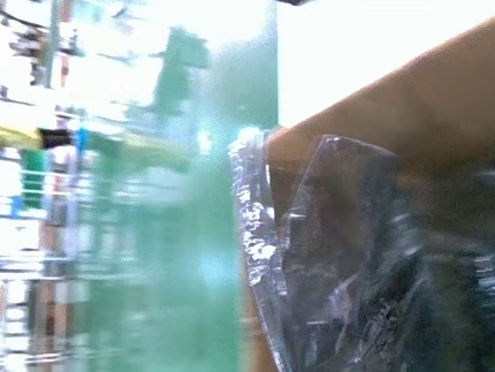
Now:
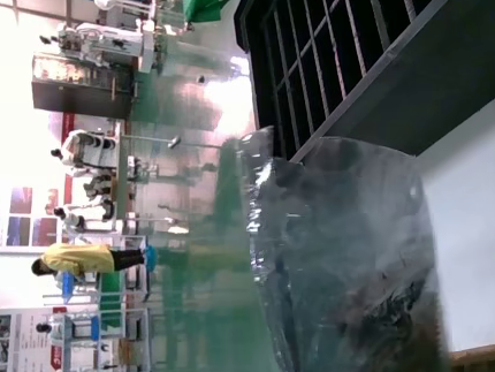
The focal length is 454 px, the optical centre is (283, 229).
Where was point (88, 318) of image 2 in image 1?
[7, 196]
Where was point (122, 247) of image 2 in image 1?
[52, 125]
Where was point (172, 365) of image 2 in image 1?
[96, 255]
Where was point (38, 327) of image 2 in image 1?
out of view
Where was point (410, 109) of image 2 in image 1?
out of view
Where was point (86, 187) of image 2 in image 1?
[11, 45]
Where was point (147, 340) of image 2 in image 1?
[72, 227]
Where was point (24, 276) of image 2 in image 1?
out of view
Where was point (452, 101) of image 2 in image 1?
out of view
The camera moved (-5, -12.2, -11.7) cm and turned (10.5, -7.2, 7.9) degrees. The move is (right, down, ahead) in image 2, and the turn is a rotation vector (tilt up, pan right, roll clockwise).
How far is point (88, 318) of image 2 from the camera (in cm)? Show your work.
Same point in image 1: (7, 196)
Lens distortion: small
Without the rotation = (7, 196) rotated by (-10.5, 7.2, -7.9) degrees = (81, 311)
Shift in x = 81 − 88 = -7 px, too small to triangulate
Depth by eye ≈ 609.5 cm
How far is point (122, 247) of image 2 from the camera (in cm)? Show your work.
Same point in image 1: (52, 125)
Lens distortion: small
Without the rotation = (52, 125) rotated by (-10.5, 7.2, -7.9) degrees = (118, 239)
Shift in y = 239 − 247 = -8 px, too small to triangulate
Depth by eye ≈ 629.2 cm
